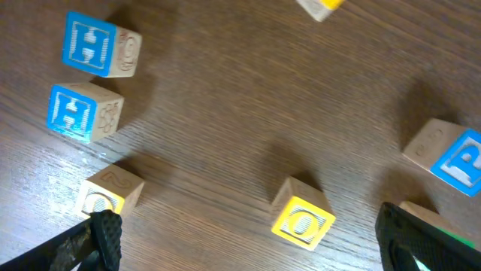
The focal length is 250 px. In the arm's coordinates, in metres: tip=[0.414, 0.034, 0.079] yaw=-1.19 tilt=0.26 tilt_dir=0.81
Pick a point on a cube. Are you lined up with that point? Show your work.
Cube: pixel (101, 45)
Where the gripper would land: (252, 156)
Error right in the image ~ -0.087 m
Error up in the image ~ 0.074 m
Image right, in the arm's axes = (cos(yaw), sin(yaw)) = (cos(-1.19), sin(-1.19)) = (0.372, -0.928)
Image up, in the arm's axes = (-sin(yaw), cos(yaw)) = (0.928, 0.372)
Move = error right * image right + error up * image up = -0.087 * (0.372, -0.928) + 0.074 * (0.928, 0.372) = (0.036, 0.108) m
New position = tip + move = (0.414, 0.034) + (0.036, 0.108) = (0.450, 0.142) m
Length of the move = sqrt(0.036**2 + 0.108**2) = 0.114 m
Lined up (within 0.02 m)? 0.114 >= 0.02, so no
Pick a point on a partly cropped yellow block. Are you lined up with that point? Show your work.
Partly cropped yellow block: pixel (319, 12)
Where the gripper would land: (252, 156)
Error right in the image ~ 0.041 m
Error up in the image ~ 0.097 m
Image right, in the arm's axes = (cos(yaw), sin(yaw)) = (cos(-1.19), sin(-1.19)) = (0.372, -0.928)
Image up, in the arm's axes = (-sin(yaw), cos(yaw)) = (0.928, 0.372)
Move = error right * image right + error up * image up = 0.041 * (0.372, -0.928) + 0.097 * (0.928, 0.372) = (0.105, -0.002) m
New position = tip + move = (0.414, 0.034) + (0.105, -0.002) = (0.519, 0.032) m
Length of the move = sqrt(0.105**2 + (-0.002)**2) = 0.105 m
Lined up (within 0.02 m)? 0.105 >= 0.02, so no
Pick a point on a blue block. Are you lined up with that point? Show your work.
Blue block: pixel (72, 108)
Where the gripper would land: (252, 156)
Error right in the image ~ -0.111 m
Error up in the image ~ 0.037 m
Image right, in the arm's axes = (cos(yaw), sin(yaw)) = (cos(-1.19), sin(-1.19)) = (0.372, -0.928)
Image up, in the arm's axes = (-sin(yaw), cos(yaw)) = (0.928, 0.372)
Move = error right * image right + error up * image up = -0.111 * (0.372, -0.928) + 0.037 * (0.928, 0.372) = (-0.007, 0.117) m
New position = tip + move = (0.414, 0.034) + (-0.007, 0.117) = (0.407, 0.151) m
Length of the move = sqrt((-0.007)**2 + 0.117**2) = 0.117 m
Lined up (within 0.02 m)? 0.117 >= 0.02, so no
